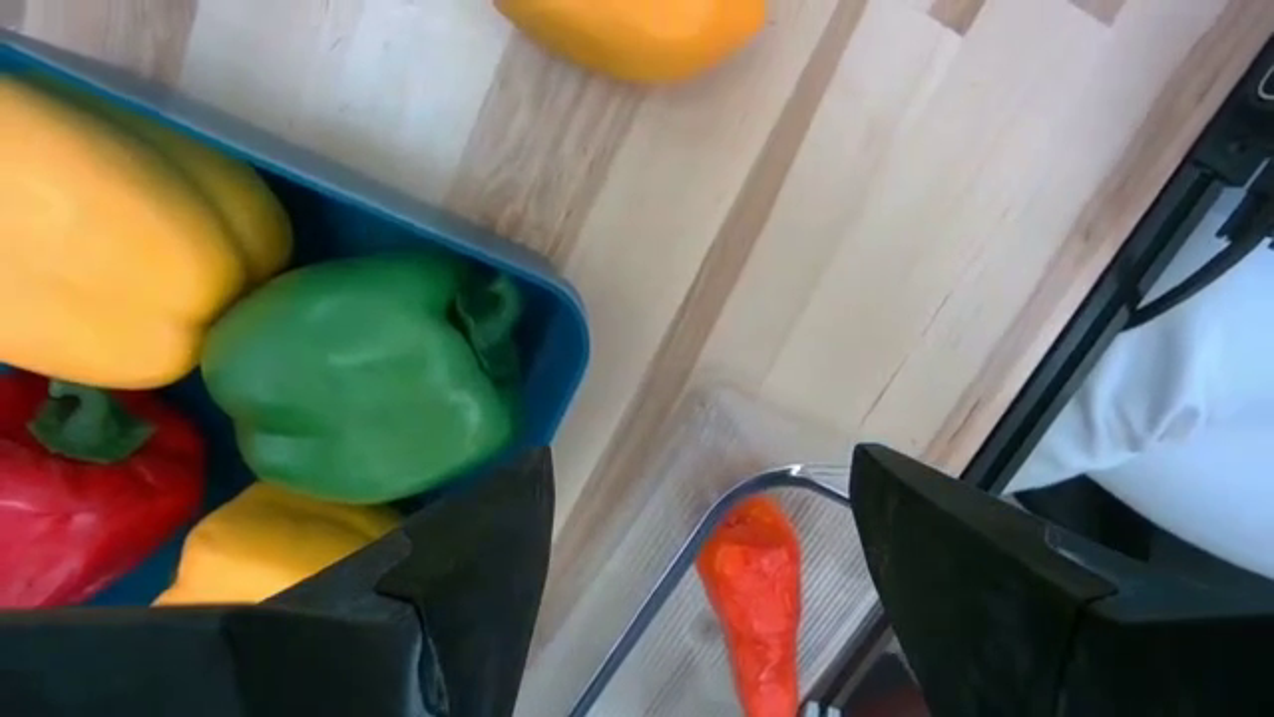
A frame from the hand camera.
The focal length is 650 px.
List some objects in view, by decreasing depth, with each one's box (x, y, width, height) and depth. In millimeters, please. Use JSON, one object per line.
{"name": "clear plastic container", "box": [518, 386, 360, 331], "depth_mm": 295}
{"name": "red bell pepper", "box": [697, 498, 105, 219], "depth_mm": 248}
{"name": "blue plastic bin", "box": [0, 30, 589, 575], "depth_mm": 217}
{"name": "yellow bell pepper", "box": [155, 482, 245, 123], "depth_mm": 199}
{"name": "red bell pepper", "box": [0, 370, 205, 237], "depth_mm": 187}
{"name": "green bell pepper", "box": [201, 253, 321, 251], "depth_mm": 169}
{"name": "yellow bell pepper", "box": [0, 76, 291, 312], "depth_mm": 152}

